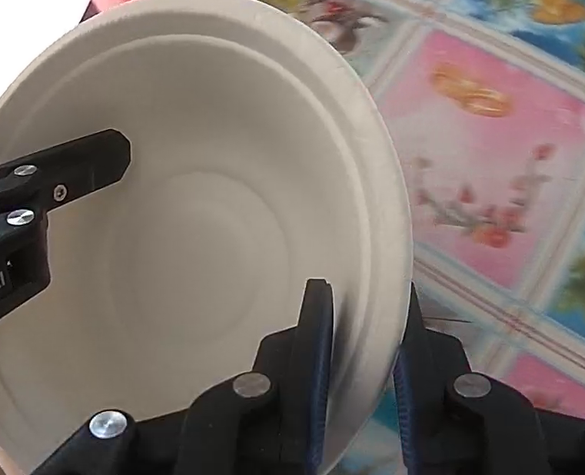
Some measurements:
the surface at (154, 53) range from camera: 140 millimeters
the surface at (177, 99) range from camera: 152 millimeters
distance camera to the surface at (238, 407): 78 millimeters
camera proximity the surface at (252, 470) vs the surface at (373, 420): the surface at (252, 470)
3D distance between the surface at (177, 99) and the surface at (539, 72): 220 millimeters
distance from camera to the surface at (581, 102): 236 millimeters
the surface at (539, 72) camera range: 248 millimeters
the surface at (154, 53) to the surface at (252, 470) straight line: 124 millimeters
